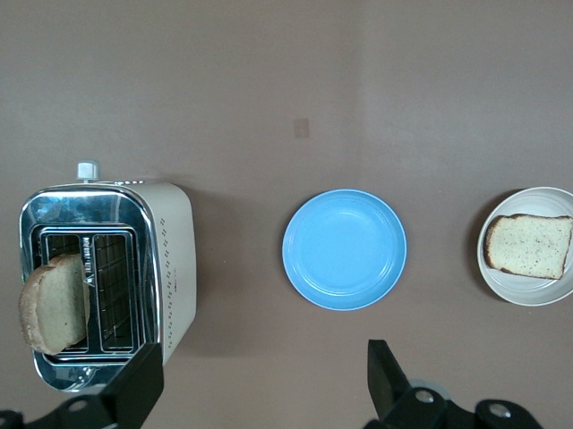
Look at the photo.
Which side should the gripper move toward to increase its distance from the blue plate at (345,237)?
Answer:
Left.
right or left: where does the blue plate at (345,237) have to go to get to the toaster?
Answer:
Left.
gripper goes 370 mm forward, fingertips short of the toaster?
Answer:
No.
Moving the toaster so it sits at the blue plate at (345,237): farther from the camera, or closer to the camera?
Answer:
Farther.
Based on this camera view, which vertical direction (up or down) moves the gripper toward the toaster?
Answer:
Up.
